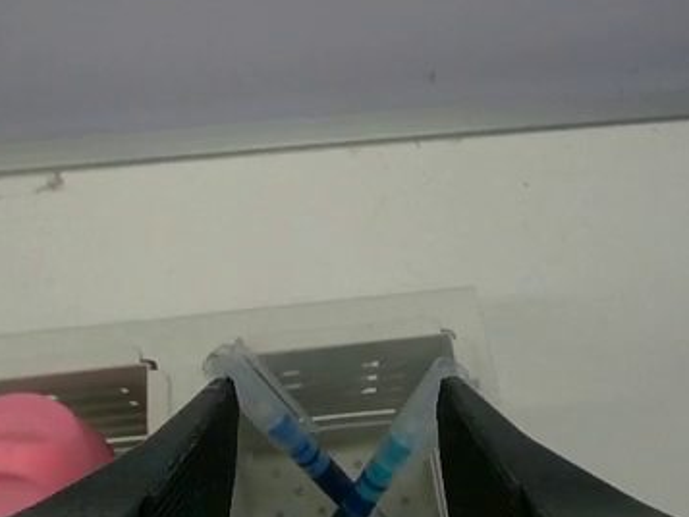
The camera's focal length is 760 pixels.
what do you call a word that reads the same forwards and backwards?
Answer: a palindrome
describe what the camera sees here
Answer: A gripper with two dark fingers and blue-banded translucent tips reaches toward pale slotted baskets against a plain off-white surface, with a pink object off to one side.
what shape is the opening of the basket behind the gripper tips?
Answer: It looks roughly rectangular.
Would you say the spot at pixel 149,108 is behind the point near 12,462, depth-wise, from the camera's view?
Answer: yes
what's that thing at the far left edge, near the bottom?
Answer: It's a smooth, rounded pink object, only partly in view, and I can't tell exactly what it is.
